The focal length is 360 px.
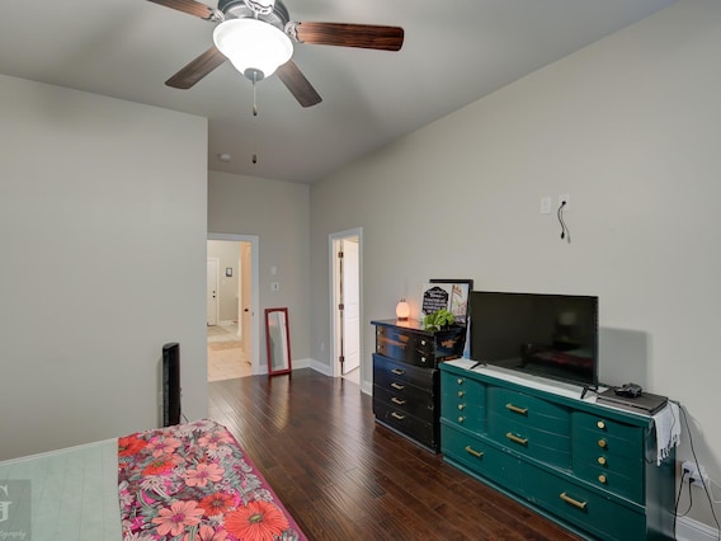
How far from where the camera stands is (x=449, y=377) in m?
2.88

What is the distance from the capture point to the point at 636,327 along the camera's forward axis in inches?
86.5

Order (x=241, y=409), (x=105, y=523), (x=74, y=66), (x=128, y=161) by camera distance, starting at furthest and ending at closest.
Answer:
(x=241, y=409) → (x=128, y=161) → (x=74, y=66) → (x=105, y=523)

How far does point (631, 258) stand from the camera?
2225 millimetres

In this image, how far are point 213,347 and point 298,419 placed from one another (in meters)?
4.69

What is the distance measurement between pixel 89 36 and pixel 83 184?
1195 mm

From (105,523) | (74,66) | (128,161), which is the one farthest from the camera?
(128,161)

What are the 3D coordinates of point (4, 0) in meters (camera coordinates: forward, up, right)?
(2.05, 1.50, -1.98)

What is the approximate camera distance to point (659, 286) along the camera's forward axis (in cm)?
210

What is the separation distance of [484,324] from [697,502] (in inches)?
58.2

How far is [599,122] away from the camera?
7.86ft

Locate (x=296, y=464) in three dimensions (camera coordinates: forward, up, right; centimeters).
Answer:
(292, -156, -51)

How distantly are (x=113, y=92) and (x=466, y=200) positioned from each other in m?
3.18

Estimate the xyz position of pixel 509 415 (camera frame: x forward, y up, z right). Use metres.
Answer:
(2.44, -0.98, 1.01)

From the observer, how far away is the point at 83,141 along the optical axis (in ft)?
10.0

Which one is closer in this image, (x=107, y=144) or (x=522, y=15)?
(x=522, y=15)

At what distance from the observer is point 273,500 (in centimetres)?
142

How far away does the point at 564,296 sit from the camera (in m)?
2.26

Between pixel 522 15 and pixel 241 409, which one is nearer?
pixel 522 15

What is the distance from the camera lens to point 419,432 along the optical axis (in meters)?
3.16

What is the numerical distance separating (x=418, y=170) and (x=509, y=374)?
226 cm

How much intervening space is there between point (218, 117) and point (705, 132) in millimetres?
3700

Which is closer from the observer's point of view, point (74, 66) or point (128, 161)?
point (74, 66)
